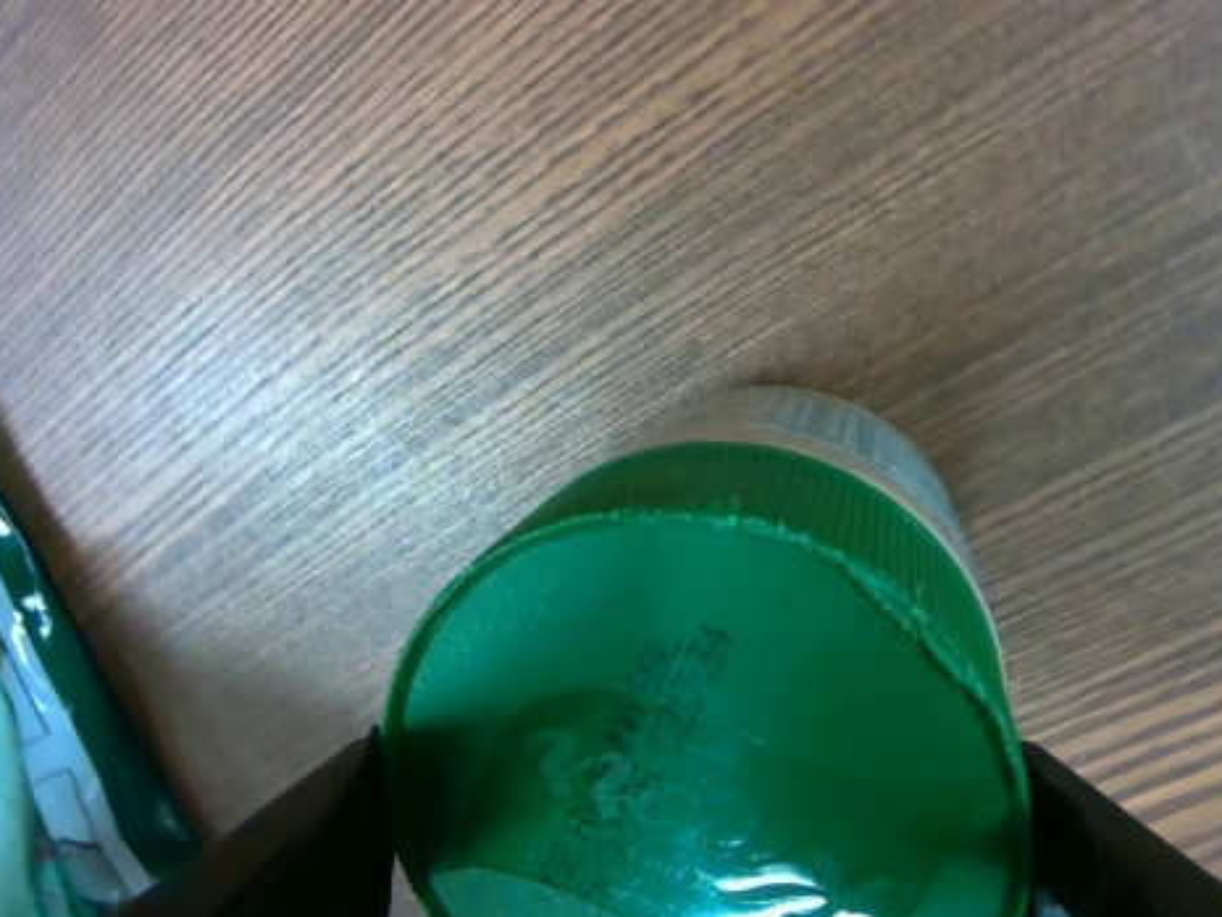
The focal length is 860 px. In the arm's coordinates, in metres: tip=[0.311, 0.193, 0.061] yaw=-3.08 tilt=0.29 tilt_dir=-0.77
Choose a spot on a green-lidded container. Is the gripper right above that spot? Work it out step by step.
Green-lidded container: at (702, 760)
Spot straight below the gripper: (696, 784)
Offset right in the picture ~ 0.003 m
Offset up in the picture ~ 0.010 m
Picture right, in the arm's axes = (cos(yaw), sin(yaw)) = (cos(-3.08), sin(-3.08)) = (-0.998, -0.062)
Picture up, in the arm's axes = (-sin(yaw), cos(yaw)) = (0.062, -0.998)
Move = offset right * picture right + offset up * picture up = 0.003 * (-0.998, -0.062) + 0.010 * (0.062, -0.998) = (-0.002, -0.010) m
Target = tip + move = (0.311, 0.193) + (-0.002, -0.010) = (0.309, 0.183) m
Length of the move = sqrt((-0.002)**2 + (-0.010)**2) = 0.010 m
Lined up (within 0.02 m)? 0.010 < 0.02, so yes
